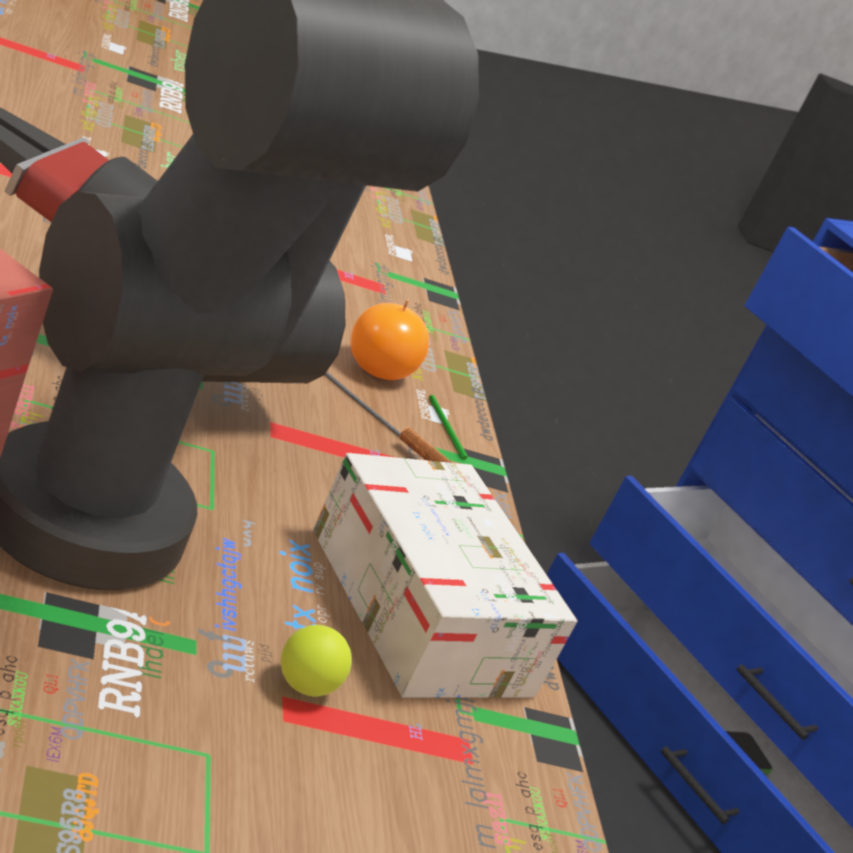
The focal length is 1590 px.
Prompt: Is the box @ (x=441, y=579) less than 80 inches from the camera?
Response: yep

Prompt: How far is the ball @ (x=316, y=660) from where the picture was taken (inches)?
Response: Roughly 34.5 inches.

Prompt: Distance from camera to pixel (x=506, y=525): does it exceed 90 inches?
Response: nope

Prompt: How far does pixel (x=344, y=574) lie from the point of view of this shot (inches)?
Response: Close to 39.4 inches.

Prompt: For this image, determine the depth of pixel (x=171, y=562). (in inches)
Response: Close to 36.6 inches.

